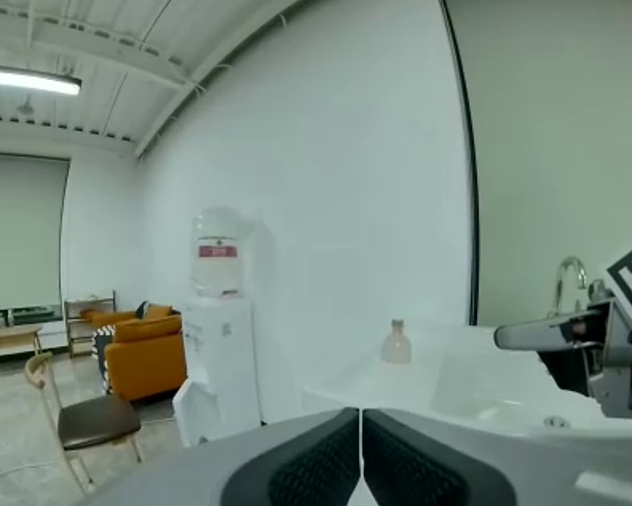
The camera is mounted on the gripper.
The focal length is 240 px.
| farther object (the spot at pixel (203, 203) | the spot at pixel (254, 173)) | spot at pixel (203, 203) |
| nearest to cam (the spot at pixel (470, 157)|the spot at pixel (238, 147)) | spot at pixel (470, 157) |
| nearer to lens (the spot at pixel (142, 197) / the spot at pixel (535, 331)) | spot at pixel (535, 331) |
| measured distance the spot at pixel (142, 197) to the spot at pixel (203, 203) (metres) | 2.09 |
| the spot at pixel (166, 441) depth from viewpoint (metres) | 1.10 |
